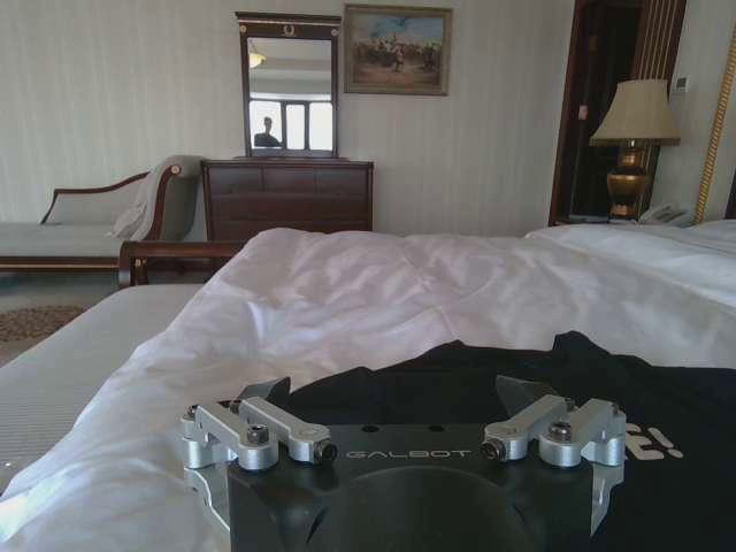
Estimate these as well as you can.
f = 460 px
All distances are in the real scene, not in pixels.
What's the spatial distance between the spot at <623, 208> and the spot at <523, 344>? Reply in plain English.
It's about 2.23 meters.
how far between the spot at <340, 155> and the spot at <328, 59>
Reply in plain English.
Close to 0.70 meters.
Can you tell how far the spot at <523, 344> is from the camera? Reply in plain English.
It's roughly 0.72 meters from the lens.
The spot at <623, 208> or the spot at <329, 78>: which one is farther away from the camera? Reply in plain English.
The spot at <329, 78> is deeper.
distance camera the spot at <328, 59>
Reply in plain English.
3.33 meters or so.
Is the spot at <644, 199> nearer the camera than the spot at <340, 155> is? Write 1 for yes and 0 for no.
1
